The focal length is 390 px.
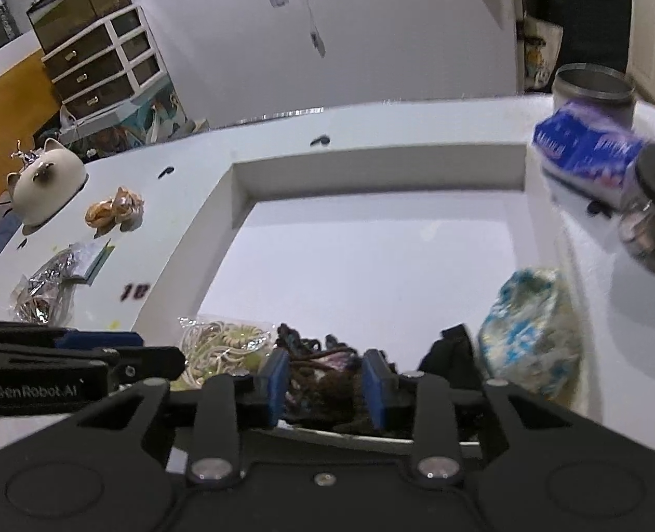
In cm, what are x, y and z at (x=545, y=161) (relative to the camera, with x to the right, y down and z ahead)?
(22.1, -10.6, 33.9)

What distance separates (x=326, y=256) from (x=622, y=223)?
0.912 ft

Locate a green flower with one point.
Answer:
(221, 343)

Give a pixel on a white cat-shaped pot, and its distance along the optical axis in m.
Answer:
(47, 182), 0.576 m

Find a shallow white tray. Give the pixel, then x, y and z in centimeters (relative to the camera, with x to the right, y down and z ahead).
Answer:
[215, 213], at (-11.7, -5.5, 39.0)

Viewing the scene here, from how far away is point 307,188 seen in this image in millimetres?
415

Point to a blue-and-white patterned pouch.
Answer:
(527, 332)

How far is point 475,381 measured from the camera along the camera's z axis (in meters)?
0.206

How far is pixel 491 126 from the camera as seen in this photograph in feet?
1.418

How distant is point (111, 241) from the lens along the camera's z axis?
1.570ft

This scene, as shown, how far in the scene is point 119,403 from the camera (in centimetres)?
8.1

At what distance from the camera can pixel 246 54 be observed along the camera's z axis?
3.555ft

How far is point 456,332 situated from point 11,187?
780mm

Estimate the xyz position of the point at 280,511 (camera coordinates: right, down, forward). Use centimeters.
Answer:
(-0.7, 3.8, 5.1)

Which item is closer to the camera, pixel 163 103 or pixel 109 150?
pixel 109 150

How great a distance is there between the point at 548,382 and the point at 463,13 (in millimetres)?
1053

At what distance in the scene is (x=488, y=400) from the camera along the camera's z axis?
0.086 m

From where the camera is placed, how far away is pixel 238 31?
1.025 metres

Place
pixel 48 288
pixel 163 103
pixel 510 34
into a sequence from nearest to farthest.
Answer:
pixel 48 288
pixel 510 34
pixel 163 103

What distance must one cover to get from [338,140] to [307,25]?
0.737 metres

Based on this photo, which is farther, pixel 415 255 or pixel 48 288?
pixel 48 288
